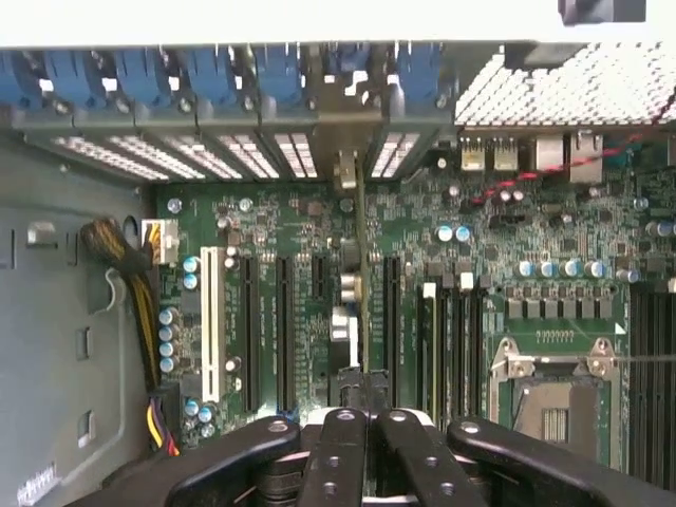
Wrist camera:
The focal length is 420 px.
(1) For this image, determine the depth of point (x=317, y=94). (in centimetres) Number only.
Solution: 13.2
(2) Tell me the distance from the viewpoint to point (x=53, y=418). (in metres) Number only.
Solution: 0.164
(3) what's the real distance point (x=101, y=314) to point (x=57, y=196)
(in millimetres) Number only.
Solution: 60
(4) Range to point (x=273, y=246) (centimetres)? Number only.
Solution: 24.1
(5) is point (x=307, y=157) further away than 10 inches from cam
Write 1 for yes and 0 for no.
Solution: 0
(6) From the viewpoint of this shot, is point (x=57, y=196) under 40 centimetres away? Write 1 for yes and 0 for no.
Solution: 1
